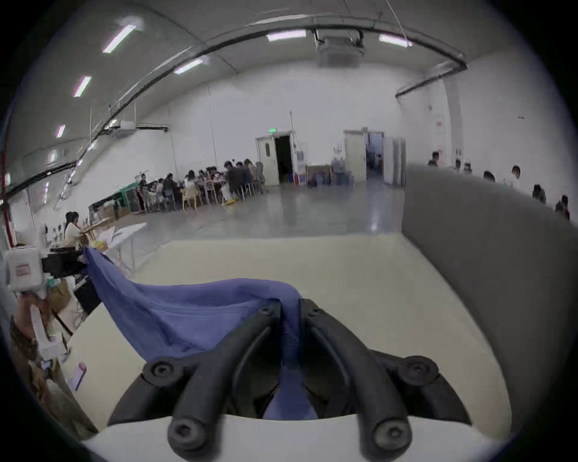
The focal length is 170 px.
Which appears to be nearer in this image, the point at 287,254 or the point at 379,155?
the point at 287,254

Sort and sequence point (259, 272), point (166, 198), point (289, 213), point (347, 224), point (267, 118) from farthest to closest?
1. point (267, 118)
2. point (166, 198)
3. point (289, 213)
4. point (347, 224)
5. point (259, 272)

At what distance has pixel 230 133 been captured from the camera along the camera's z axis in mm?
6253

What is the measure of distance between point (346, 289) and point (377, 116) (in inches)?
299.56

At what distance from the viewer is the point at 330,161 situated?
6.423 meters

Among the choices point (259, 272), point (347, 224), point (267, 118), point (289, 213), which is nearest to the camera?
point (259, 272)

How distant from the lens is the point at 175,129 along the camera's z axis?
6124 millimetres

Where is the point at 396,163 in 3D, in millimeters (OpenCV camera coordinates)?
(3937, -2489, 5175)

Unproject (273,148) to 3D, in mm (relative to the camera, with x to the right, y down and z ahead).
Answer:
(-634, -3417, 6523)

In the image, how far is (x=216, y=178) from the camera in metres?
4.724

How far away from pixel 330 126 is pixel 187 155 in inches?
257.46

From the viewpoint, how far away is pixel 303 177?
21.677ft

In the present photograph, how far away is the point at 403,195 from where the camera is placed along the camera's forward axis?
4.353 meters

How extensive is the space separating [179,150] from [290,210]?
687.3 centimetres

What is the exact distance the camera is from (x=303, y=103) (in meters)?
5.555

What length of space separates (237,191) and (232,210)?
1.078 metres

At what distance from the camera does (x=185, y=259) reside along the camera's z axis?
107.7 cm

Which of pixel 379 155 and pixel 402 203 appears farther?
pixel 379 155

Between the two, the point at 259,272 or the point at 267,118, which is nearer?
the point at 259,272

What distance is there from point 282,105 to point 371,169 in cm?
482.4

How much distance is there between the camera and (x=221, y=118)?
19.590ft

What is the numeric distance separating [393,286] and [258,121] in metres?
7.339

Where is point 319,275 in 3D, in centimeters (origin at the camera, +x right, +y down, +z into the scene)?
(15.3, 22.0, 82.3)
